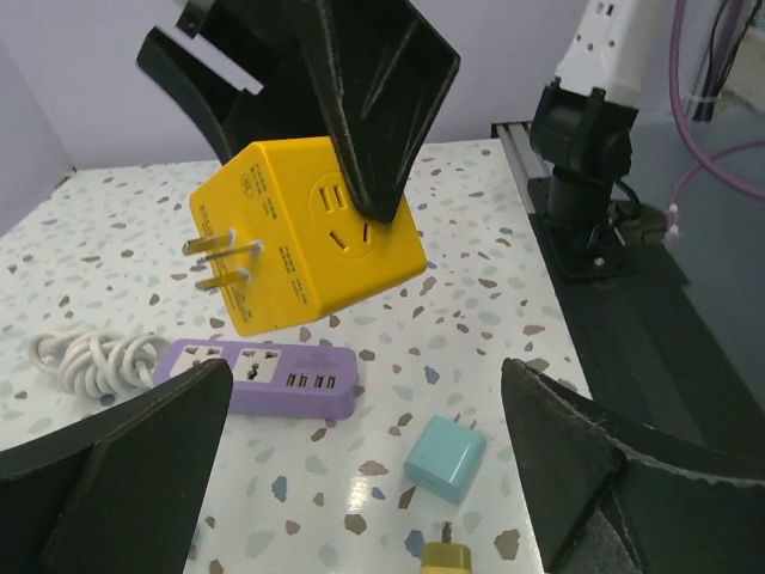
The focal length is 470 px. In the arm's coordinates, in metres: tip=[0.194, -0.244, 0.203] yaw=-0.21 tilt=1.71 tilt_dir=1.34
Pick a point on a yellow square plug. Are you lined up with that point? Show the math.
Yellow square plug: at (293, 256)
Going straight down, the gripper lands: below the image
Gap right in the image ≈ -0.018 m
Gap up in the image ≈ 0.022 m
Image right, in the arm's axes = (cos(yaw), sin(yaw)) = (cos(-0.21), sin(-0.21)) = (0.978, -0.208)
Image up, in the arm's axes = (-sin(yaw), cos(yaw)) = (0.208, 0.978)
Move = gap right × image right + gap up × image up = -0.018 × (0.978, -0.208) + 0.022 × (0.208, 0.978) = (-0.013, 0.025) m
New position = tip + move = (0.194, -0.244) + (-0.013, 0.025) = (0.181, -0.219) m
Length of the move = √((-0.013)² + 0.025²) = 0.028 m
Lined up (within 0.02 m)? 0.028 ≥ 0.02, so no
